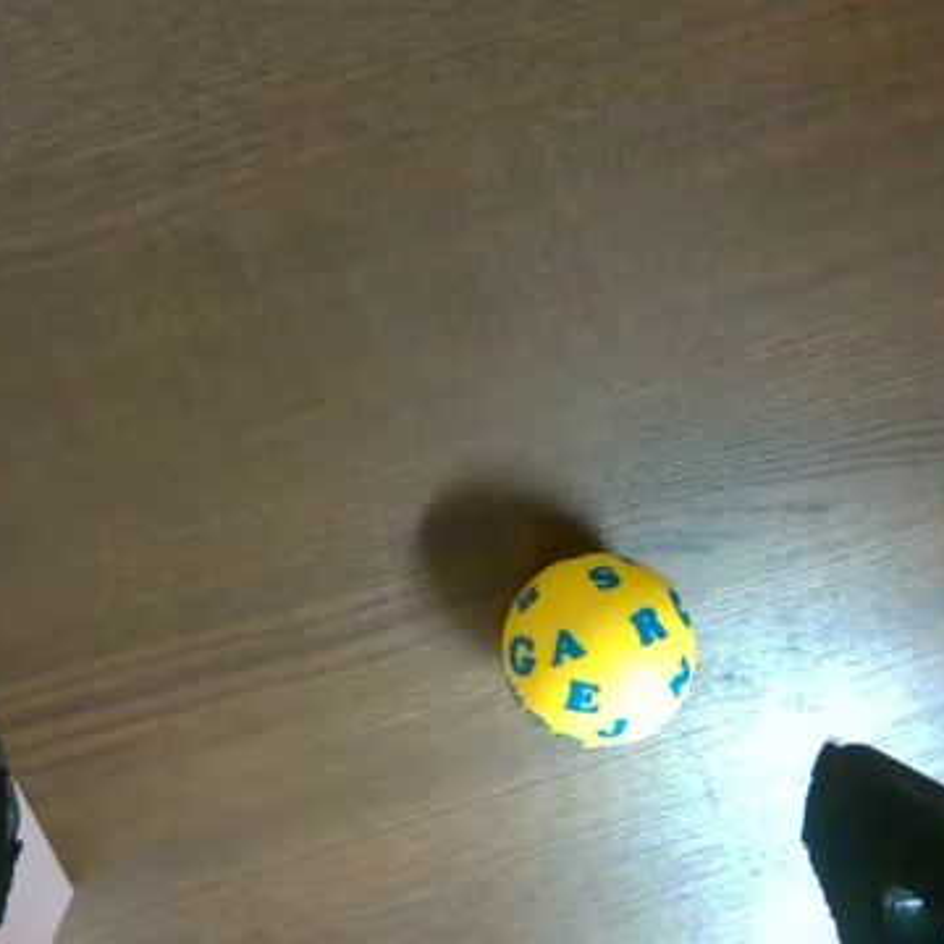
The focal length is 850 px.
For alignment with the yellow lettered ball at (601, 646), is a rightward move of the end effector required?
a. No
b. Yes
b
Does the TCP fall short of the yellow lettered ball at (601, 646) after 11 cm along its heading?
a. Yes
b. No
a
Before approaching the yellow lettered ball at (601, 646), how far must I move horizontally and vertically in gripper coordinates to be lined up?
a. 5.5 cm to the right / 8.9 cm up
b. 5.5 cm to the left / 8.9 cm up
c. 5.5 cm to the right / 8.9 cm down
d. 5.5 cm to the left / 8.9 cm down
c
